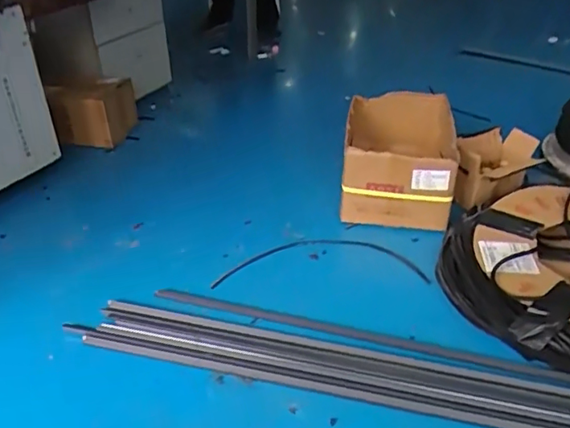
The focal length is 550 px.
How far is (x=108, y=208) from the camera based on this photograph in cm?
145.7

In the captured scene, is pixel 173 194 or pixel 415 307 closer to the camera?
pixel 415 307

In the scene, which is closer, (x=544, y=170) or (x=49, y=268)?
(x=49, y=268)

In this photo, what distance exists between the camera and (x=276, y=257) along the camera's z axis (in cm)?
126.3

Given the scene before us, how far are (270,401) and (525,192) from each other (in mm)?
793

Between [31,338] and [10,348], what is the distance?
1.70 inches

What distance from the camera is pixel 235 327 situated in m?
1.056

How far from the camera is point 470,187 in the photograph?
135.2 cm

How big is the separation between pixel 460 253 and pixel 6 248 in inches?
41.39

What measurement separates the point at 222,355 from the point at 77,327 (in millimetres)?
297

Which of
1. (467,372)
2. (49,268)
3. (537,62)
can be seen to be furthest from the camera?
(537,62)

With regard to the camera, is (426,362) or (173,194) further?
(173,194)

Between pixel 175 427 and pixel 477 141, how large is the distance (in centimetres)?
99.5

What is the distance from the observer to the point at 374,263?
1237mm

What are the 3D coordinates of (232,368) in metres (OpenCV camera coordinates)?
(-0.094, 0.276, 0.980)

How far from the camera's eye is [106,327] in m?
1.052

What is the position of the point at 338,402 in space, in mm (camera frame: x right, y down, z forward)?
(89, 315, 924)

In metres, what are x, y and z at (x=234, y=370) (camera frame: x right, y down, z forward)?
(-0.091, 0.279, 0.977)

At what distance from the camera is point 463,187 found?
53.01 inches

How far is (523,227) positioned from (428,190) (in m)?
0.212

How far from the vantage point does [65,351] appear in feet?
3.297

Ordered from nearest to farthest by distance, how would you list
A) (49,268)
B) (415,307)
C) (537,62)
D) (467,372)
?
(467,372) → (415,307) → (49,268) → (537,62)

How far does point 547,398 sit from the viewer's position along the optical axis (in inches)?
36.48
